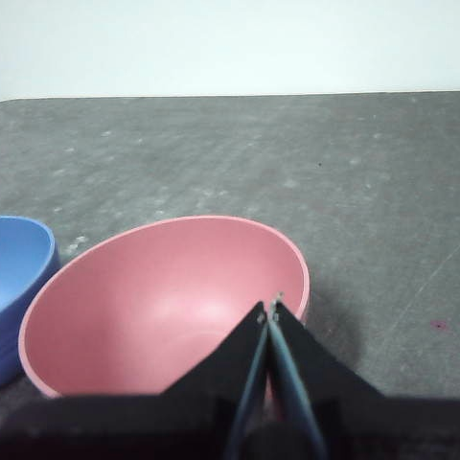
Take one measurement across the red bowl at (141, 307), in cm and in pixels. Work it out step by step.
Physical size: about 14.6 cm
Edge pixels: (25, 372), (284, 236)
Apparent size = sqrt((284 - 25)^2 + (372 - 236)^2) = 293 px
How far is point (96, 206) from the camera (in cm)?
48.3
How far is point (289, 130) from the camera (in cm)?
62.2
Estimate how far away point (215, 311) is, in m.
0.299
